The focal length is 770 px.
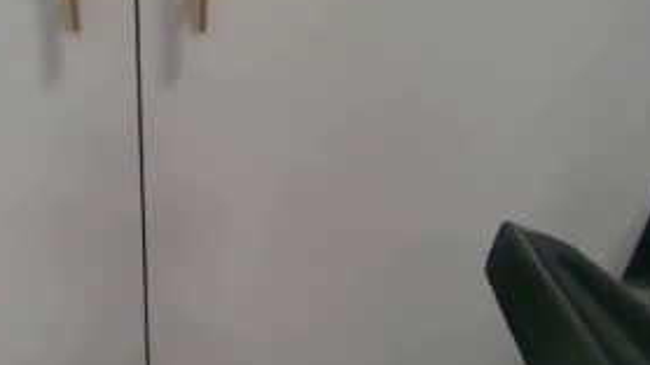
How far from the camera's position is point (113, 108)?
0.534 m

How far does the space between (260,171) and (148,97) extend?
10.3cm

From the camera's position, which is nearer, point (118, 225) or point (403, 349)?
point (118, 225)

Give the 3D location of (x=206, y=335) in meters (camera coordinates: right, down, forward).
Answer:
(-0.104, 0.133, 0.659)

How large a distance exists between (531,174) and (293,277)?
0.196 meters

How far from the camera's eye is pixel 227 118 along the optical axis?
55.5cm

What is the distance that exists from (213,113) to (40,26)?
0.133 m

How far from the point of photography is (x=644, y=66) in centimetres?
59.3

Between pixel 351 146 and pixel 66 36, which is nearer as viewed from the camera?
pixel 66 36

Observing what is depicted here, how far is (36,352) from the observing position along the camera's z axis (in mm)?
638

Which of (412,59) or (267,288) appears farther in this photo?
(267,288)

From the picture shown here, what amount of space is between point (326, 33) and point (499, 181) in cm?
18.5

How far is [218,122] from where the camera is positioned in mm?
556

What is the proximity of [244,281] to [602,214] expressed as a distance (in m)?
0.283

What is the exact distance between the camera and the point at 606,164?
0.632 m

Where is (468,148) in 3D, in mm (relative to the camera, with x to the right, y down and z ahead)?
(100, -23, 604)

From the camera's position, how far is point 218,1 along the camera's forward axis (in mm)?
510

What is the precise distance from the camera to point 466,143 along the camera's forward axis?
601mm

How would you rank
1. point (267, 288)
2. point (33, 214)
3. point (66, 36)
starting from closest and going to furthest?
1. point (66, 36)
2. point (33, 214)
3. point (267, 288)

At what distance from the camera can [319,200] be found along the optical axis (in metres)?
0.605

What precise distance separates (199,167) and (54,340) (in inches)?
8.49

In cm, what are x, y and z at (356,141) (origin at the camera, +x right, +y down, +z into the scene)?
(1.9, -2.9, 58.3)

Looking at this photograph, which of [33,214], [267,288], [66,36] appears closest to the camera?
[66,36]
